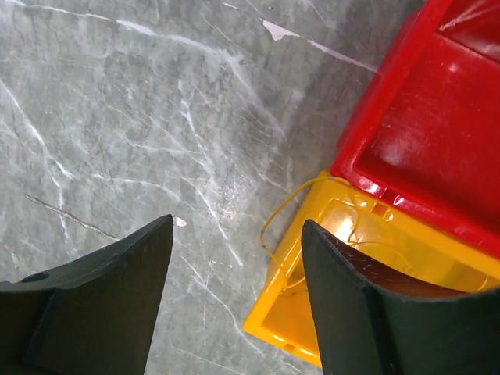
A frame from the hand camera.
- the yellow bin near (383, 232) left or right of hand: right
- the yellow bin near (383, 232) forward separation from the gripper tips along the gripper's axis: 5.3 centimeters
